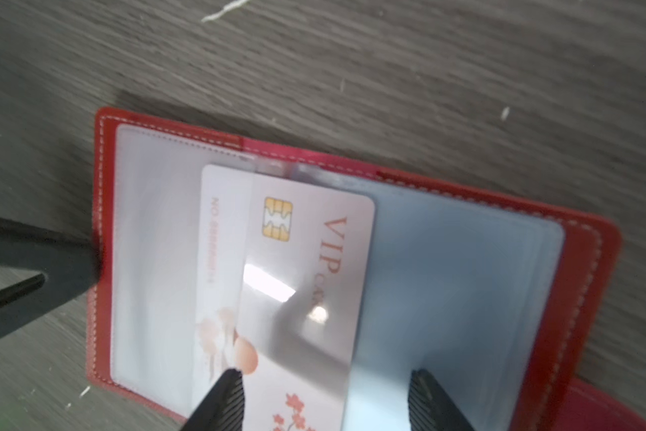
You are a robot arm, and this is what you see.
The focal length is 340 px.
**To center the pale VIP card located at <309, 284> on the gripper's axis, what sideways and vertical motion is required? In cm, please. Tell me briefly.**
Approximately 1 cm left and 2 cm up.

